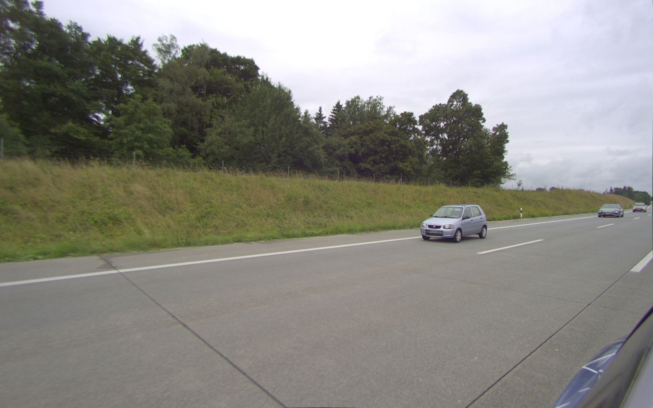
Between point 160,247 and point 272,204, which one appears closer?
point 160,247

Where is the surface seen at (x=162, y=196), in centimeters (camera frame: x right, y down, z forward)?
(-797, -16, 1682)

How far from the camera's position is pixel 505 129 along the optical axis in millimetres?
60937

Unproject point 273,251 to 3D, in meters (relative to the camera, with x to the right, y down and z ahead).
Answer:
(-1.48, 1.51, 10.34)

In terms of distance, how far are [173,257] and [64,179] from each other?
971cm

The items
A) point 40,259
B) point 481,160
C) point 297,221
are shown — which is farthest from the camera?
point 481,160

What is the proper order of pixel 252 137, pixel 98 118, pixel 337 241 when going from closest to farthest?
pixel 337 241
pixel 252 137
pixel 98 118

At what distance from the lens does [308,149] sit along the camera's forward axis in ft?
111

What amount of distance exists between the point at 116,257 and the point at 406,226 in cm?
1584

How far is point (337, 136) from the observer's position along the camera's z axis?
46.5m

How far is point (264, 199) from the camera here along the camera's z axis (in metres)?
20.2

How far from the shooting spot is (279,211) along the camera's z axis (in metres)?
19.5

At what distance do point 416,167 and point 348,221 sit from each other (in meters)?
24.1

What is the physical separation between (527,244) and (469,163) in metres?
50.2

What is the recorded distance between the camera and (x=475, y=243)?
40.3ft

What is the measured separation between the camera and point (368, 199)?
2669cm

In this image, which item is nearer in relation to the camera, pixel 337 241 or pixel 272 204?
pixel 337 241

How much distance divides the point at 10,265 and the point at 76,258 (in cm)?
131

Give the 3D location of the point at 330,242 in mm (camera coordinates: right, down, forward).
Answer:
(314, 1515, 12483)

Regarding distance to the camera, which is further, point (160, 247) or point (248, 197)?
point (248, 197)

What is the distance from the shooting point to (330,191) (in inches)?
982

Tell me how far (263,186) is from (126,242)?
1118cm

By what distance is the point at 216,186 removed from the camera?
769 inches
